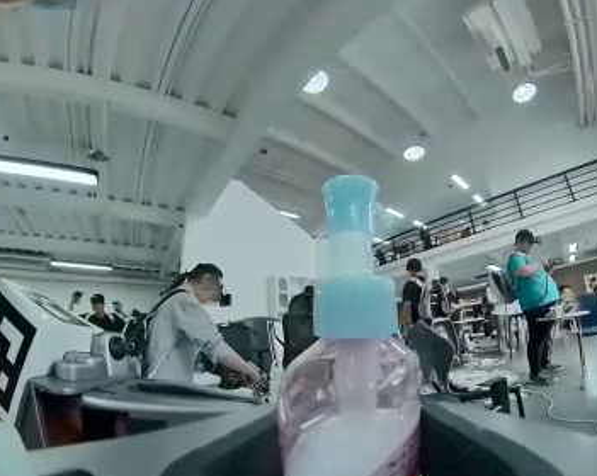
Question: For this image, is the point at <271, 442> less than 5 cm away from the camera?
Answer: Nope.

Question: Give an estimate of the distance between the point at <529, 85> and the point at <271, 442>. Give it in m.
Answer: About 5.955 m.

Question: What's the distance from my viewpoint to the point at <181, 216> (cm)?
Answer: About 345.9 cm.

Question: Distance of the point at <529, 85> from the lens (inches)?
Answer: About 126.7 in.

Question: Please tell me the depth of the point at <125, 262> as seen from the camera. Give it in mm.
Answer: About 4347 mm.

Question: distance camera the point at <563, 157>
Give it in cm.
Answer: About 351.3 cm.

